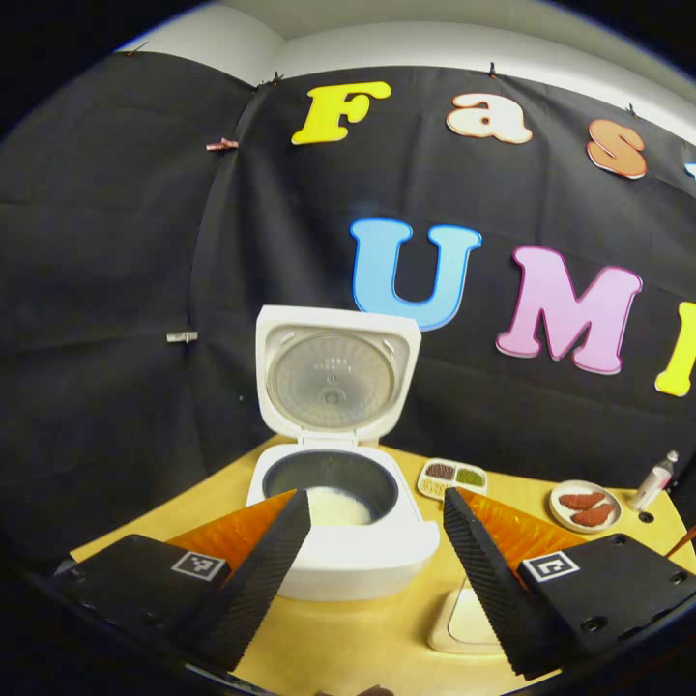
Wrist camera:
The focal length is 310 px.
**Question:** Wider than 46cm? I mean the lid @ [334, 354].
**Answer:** No

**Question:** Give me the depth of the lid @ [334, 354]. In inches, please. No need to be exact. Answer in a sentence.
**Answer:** From the viewpoint of this photo, the lid @ [334, 354] is 18in away.

